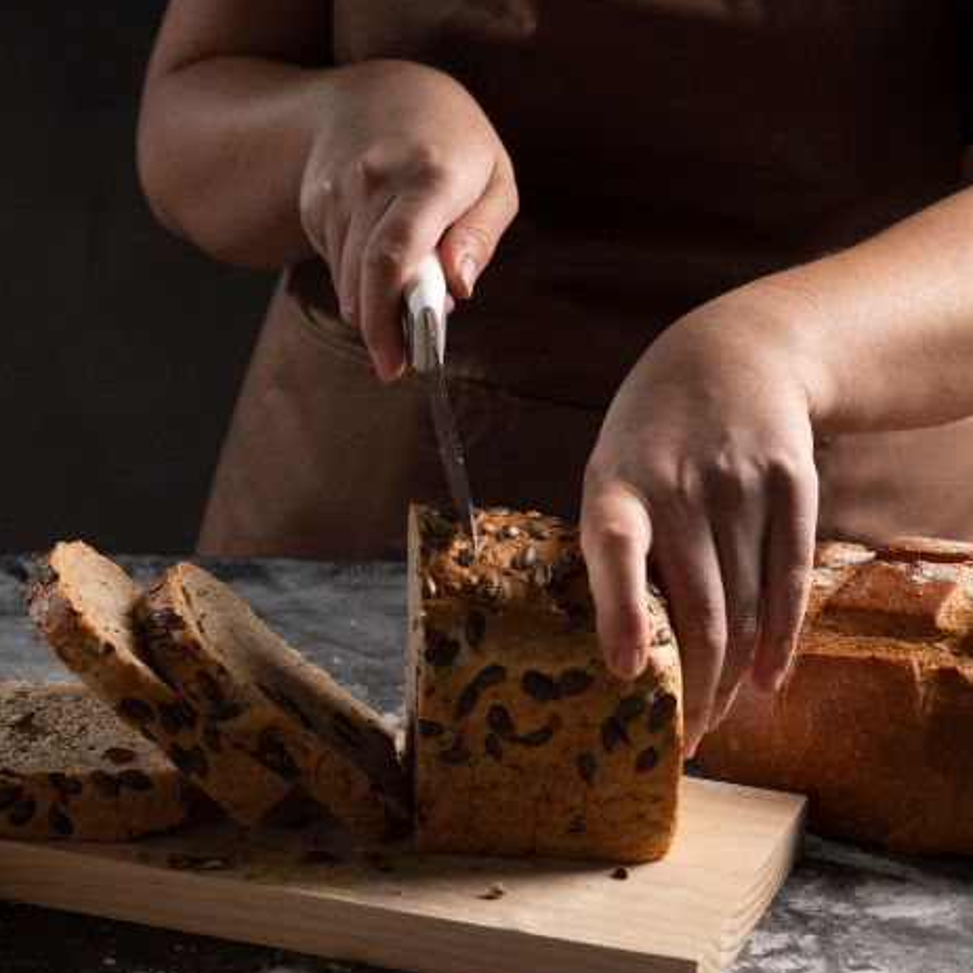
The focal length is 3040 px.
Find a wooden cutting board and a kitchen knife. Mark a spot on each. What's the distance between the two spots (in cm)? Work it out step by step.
Wooden cutting board: at (440, 898), depth ≈ 104.3 cm
Kitchen knife: at (436, 373), depth ≈ 104.7 cm
Offset across the image ≈ 18.1 cm
Depth offset = 104.7 - 104.3 = 0.4 cm
Straight-line distance = √(offset across the image² + depth offset²) = √(18.1² + 0.4²) = 18.1 cm
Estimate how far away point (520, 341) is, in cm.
139.4
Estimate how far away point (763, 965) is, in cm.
104.2
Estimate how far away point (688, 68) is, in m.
1.324
